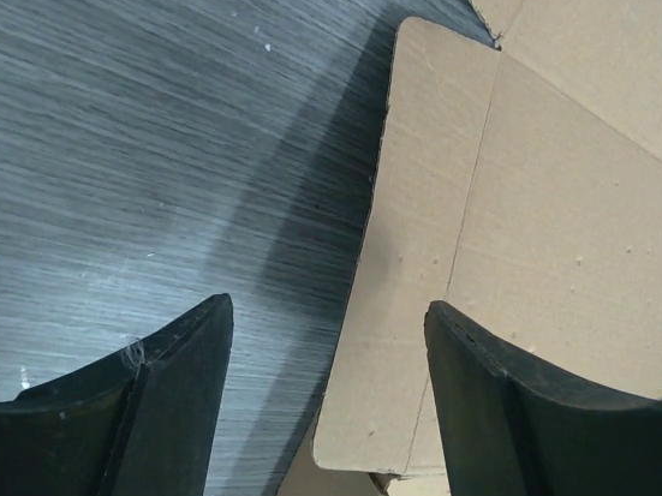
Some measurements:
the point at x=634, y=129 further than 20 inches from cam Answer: no
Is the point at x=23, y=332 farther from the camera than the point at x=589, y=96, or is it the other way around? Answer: the point at x=589, y=96
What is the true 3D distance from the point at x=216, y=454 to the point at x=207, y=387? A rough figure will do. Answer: 5 inches
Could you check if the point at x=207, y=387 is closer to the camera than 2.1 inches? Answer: no
